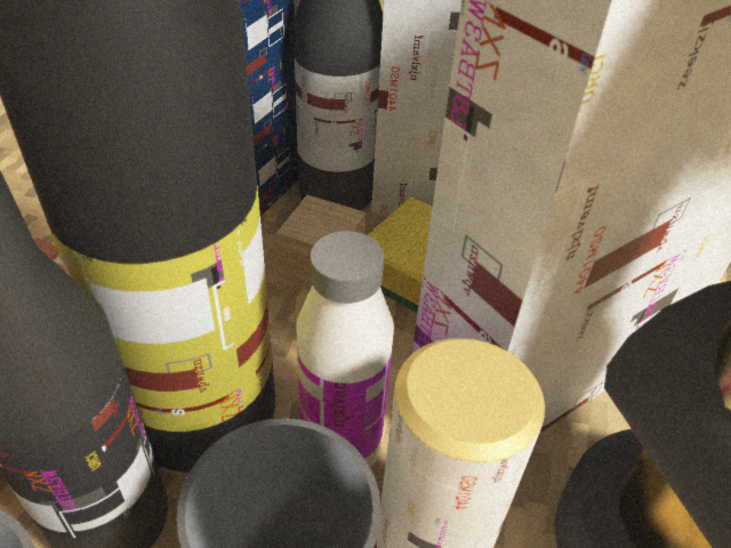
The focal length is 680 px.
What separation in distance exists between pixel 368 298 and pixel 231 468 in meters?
0.090

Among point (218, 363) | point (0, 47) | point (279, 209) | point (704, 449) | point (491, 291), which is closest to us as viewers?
point (0, 47)

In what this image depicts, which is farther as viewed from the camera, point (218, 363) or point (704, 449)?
point (218, 363)

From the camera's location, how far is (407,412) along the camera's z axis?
24.0 centimetres

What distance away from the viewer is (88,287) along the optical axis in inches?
10.61

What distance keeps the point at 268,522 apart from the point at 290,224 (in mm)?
195

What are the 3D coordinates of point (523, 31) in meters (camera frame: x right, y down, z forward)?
(0.049, -0.075, 0.216)

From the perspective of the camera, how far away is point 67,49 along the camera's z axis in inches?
7.73

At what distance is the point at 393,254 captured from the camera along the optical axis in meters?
0.445

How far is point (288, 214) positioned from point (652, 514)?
322mm

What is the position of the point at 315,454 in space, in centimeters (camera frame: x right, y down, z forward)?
(-2.1, 7.6, 28.5)

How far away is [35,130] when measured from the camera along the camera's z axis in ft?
0.714

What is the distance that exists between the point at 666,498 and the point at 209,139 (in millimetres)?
226

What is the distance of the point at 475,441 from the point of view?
0.230m

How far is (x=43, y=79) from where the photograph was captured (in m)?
0.200

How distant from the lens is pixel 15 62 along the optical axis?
0.201 m

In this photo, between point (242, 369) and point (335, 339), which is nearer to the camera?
point (335, 339)
